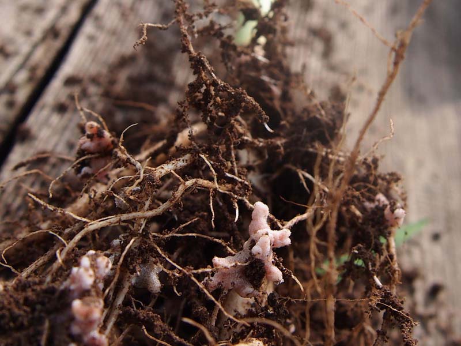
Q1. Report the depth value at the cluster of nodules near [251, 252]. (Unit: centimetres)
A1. 8.2 centimetres

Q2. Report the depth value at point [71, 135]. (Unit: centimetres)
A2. 11.7 centimetres

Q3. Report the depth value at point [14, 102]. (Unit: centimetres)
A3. 11.7 centimetres

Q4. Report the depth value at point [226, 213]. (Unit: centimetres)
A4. 9.0 centimetres

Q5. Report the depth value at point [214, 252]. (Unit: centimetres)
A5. 9.5 centimetres

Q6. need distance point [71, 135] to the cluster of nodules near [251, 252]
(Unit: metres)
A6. 0.051 metres

